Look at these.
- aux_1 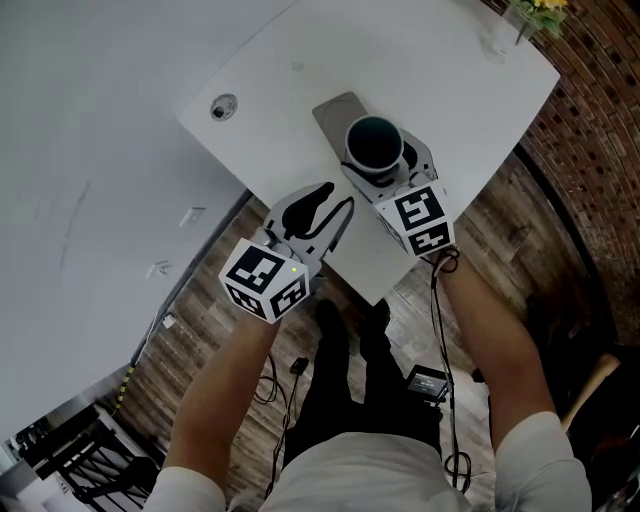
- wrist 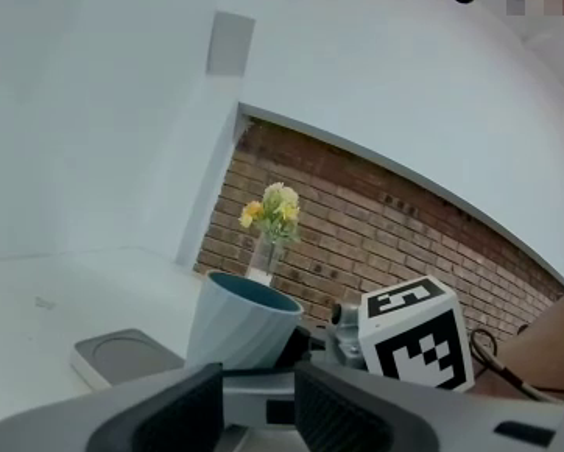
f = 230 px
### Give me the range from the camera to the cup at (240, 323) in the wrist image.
13.5 centimeters, roughly.

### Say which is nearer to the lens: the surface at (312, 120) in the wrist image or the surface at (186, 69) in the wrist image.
the surface at (186, 69) in the wrist image

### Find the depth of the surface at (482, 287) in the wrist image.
Close to 106.5 centimeters.

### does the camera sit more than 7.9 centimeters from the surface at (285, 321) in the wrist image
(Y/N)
Y

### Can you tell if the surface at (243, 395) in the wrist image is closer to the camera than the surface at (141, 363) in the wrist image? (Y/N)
Y

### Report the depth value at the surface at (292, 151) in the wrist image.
That's 100.0 centimeters.

